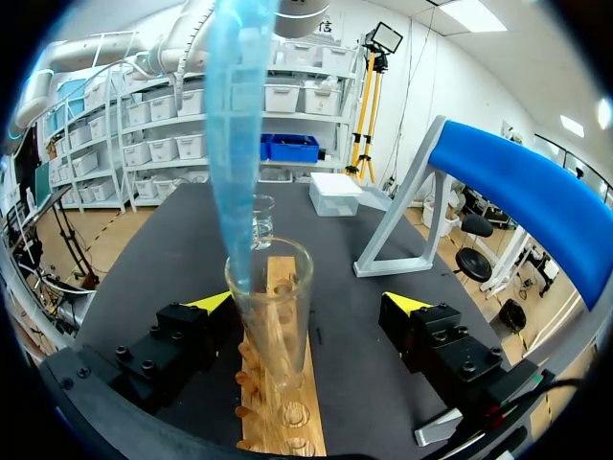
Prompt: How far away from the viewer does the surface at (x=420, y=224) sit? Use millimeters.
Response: 2092 mm

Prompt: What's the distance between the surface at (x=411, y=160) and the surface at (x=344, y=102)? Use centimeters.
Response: 123.5 cm

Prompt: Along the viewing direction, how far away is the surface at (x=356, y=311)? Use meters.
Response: 0.263 m

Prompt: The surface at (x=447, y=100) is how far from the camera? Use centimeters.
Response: 192.6 cm

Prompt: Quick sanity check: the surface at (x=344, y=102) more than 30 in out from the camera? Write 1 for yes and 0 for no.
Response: 1

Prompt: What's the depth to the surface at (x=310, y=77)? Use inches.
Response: 62.2 in

